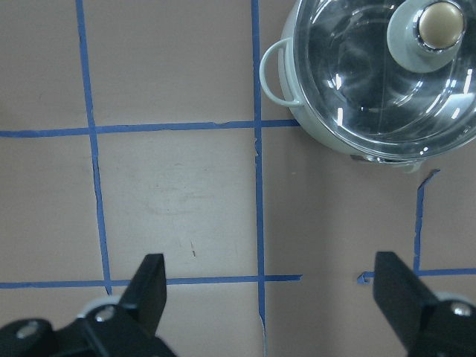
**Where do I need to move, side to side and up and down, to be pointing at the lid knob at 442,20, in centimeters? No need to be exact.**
Right by 15 centimeters and up by 14 centimeters.

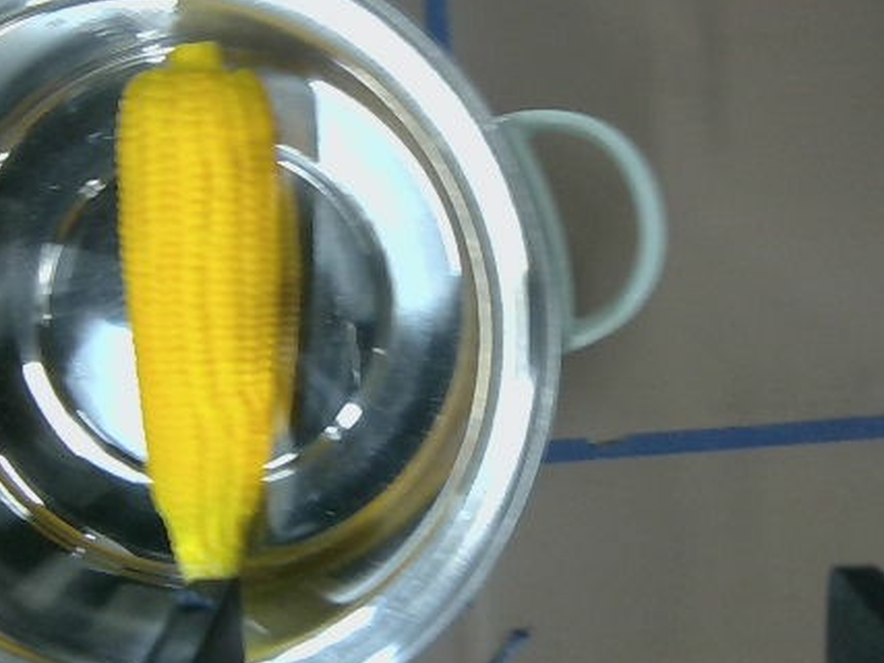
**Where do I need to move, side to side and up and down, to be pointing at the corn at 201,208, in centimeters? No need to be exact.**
Left by 9 centimeters and up by 6 centimeters.

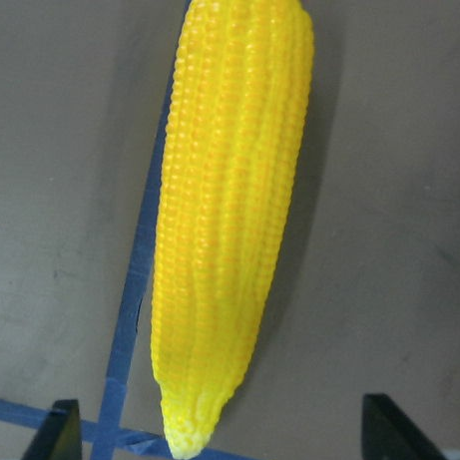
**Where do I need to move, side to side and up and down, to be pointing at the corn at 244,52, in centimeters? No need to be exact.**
Right by 1 centimeter and up by 12 centimeters.

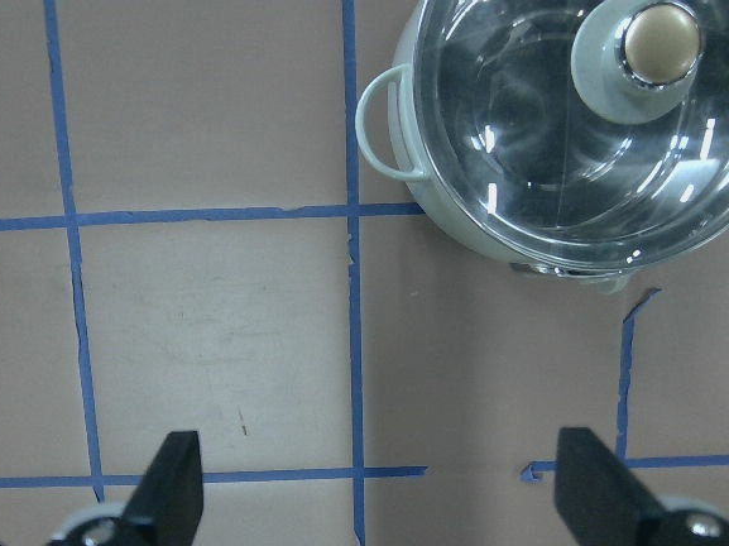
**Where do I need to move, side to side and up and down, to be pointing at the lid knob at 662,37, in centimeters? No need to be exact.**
Right by 15 centimeters and up by 14 centimeters.

